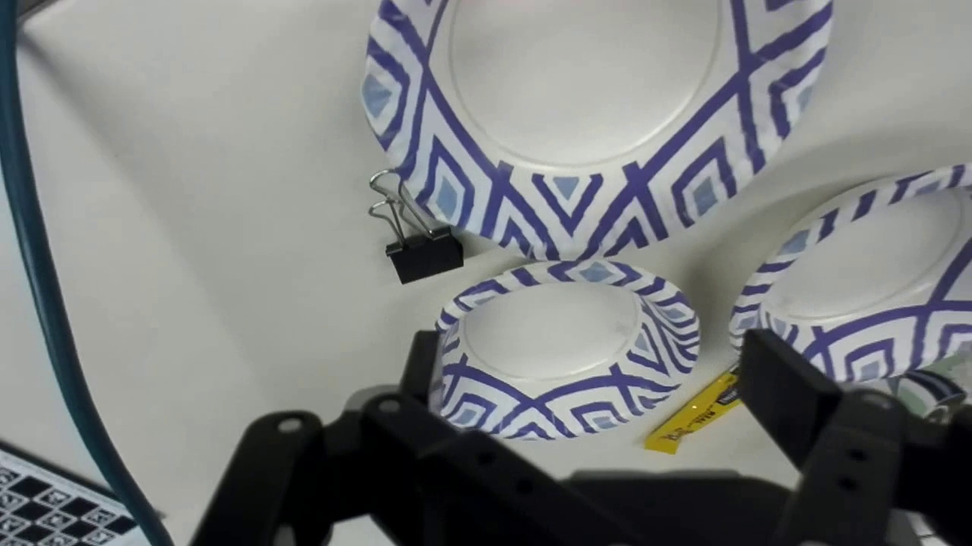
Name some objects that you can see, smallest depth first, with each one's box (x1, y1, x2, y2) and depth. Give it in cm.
- patterned paper plate: [362, 0, 832, 259]; 23.0 cm
- black binder clip: [368, 170, 464, 284]; 26.0 cm
- patterned paper plate: [730, 165, 972, 382]; 30.6 cm
- patterned paper bowl: [432, 260, 699, 440]; 33.5 cm
- black white checkered board: [0, 444, 148, 546]; 43.2 cm

